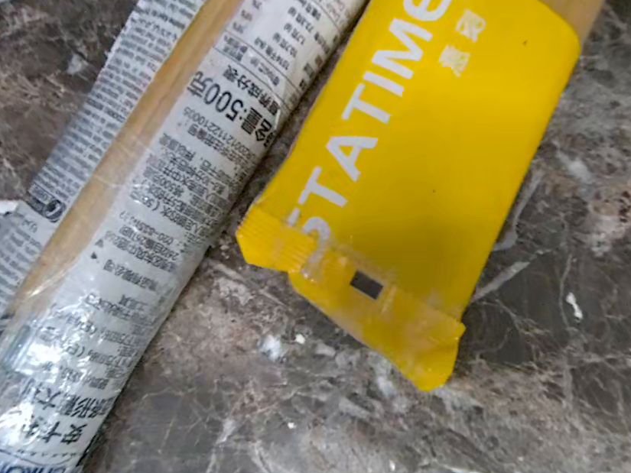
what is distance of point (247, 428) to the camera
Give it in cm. ~19.9 cm.
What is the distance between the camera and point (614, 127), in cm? ~18.6 cm.
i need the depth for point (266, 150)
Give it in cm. ~20.5 cm.
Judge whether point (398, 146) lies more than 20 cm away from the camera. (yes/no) No.
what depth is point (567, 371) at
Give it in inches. ~6.9 in.
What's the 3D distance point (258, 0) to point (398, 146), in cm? ~7.2 cm.
